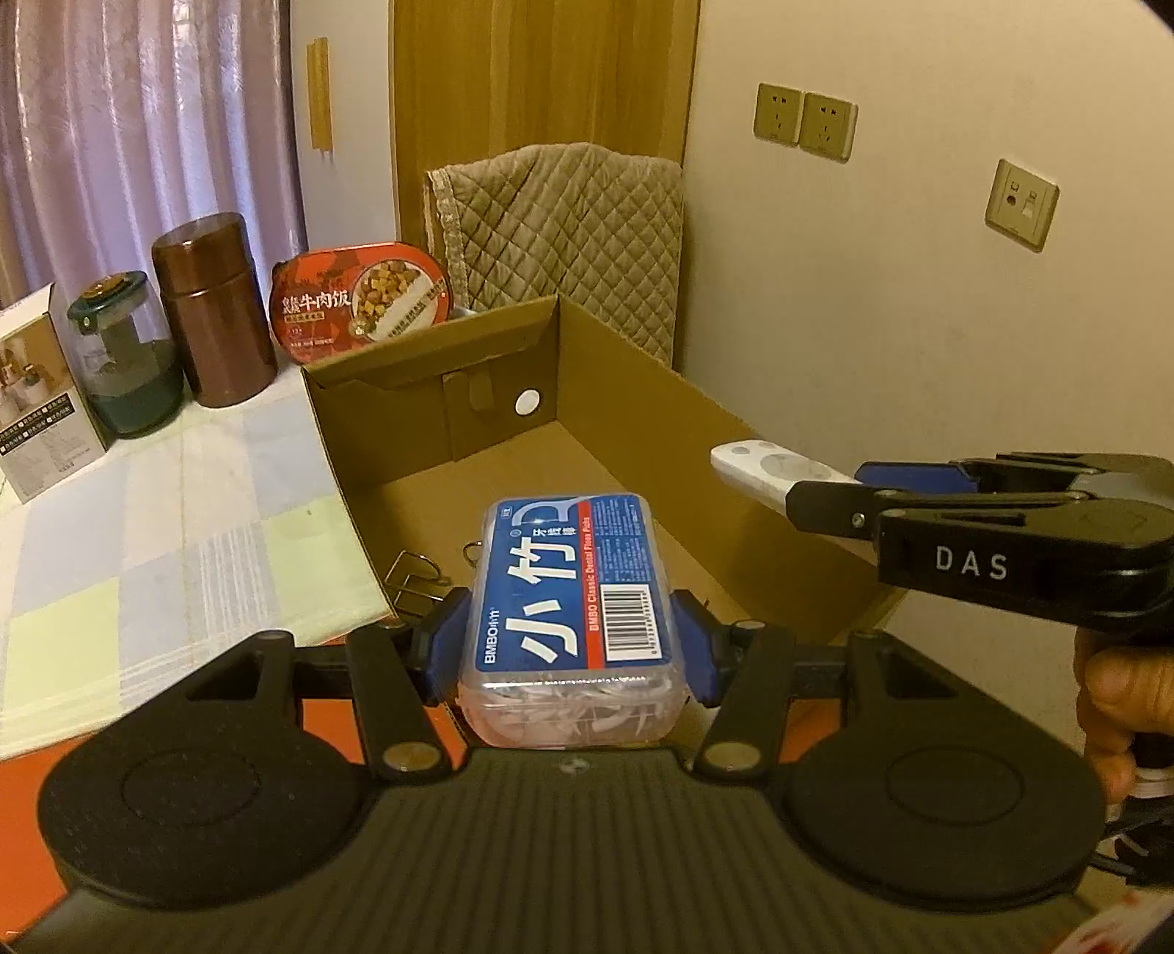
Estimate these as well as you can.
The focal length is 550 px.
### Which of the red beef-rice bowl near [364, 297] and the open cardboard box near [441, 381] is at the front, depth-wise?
The open cardboard box, by the look of it.

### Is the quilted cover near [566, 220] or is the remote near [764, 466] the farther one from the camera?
It's the quilted cover.

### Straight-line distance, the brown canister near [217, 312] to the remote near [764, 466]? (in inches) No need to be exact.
Estimated: 21 inches.

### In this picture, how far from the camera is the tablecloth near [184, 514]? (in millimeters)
Its depth is about 393 millimeters.

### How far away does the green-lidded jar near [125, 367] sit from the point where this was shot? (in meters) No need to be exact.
0.42 meters or so.

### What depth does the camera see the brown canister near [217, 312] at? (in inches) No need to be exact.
It's about 18 inches away.

